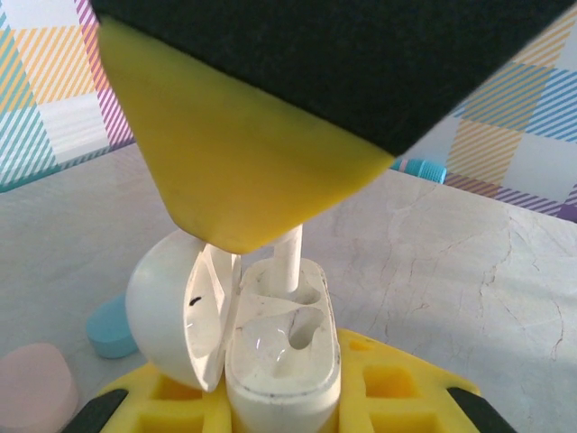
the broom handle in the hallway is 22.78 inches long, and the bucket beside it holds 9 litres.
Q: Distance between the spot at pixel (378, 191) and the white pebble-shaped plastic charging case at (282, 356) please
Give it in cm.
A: Best guess: 45.2 centimeters.
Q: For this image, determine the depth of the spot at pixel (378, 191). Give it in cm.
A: Approximately 48.9 centimeters.
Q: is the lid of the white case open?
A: yes, it's open
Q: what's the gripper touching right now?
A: a small white plastic case
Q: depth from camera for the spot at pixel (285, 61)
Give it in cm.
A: Estimated at 3.4 centimeters.
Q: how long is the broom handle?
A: 22.78 inches
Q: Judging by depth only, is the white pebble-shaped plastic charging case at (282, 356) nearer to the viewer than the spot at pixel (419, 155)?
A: Yes
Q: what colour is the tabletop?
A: it's a light grey.
